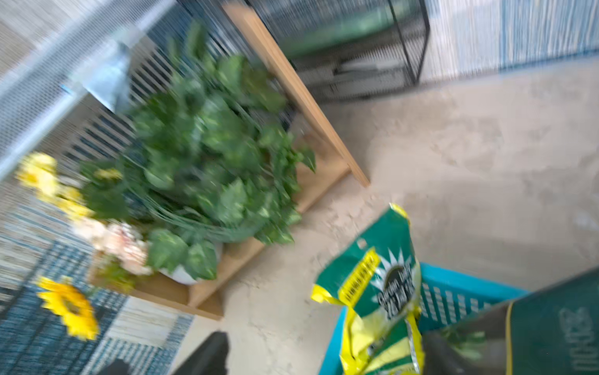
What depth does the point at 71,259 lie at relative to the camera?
46.3cm

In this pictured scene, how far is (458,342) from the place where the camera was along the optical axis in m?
0.155

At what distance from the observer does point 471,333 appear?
150 millimetres

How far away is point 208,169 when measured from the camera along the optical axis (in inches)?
13.91

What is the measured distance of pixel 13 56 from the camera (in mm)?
415

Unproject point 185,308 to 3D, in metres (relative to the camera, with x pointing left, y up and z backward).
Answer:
(0.188, -0.190, -0.451)

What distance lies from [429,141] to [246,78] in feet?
1.044

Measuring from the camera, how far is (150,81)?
0.538 metres

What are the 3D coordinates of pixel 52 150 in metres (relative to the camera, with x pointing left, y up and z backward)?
(0.374, 0.051, -0.443)

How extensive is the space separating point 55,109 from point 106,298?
303 millimetres

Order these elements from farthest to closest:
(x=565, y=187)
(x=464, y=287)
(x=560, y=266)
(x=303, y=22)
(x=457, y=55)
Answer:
(x=303, y=22) > (x=457, y=55) > (x=565, y=187) > (x=560, y=266) > (x=464, y=287)

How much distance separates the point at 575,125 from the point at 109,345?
0.820 meters

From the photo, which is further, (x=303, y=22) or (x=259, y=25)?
(x=303, y=22)

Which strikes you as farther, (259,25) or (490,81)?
(490,81)

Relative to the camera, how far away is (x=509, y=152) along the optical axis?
1.179 feet

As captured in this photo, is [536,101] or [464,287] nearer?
[464,287]

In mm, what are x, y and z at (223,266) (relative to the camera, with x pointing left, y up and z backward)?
(124, -125, -449)

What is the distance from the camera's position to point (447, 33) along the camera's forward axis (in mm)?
456

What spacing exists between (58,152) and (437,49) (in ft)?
2.172

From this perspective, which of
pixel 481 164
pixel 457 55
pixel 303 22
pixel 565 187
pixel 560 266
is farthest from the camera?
pixel 303 22

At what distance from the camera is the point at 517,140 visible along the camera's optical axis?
14.32 inches

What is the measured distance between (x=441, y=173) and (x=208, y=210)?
355mm

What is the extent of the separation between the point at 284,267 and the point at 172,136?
0.882ft
